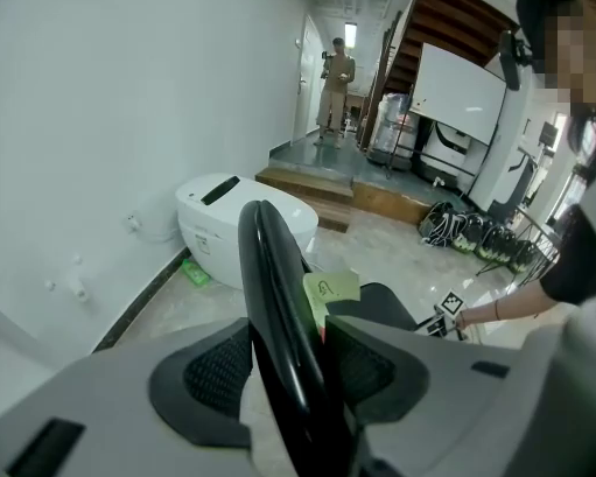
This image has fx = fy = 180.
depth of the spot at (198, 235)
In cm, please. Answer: 70.5 cm from the camera.
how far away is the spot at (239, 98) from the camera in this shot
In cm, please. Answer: Depth: 110.1 cm.
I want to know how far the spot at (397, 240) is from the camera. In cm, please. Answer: Roughly 158.4 cm from the viewpoint.
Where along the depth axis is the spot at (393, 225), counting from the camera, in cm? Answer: I'd estimate 177.6 cm.
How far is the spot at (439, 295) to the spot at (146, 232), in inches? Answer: Best guess: 77.3 in.
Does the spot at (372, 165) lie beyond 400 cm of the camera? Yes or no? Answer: no
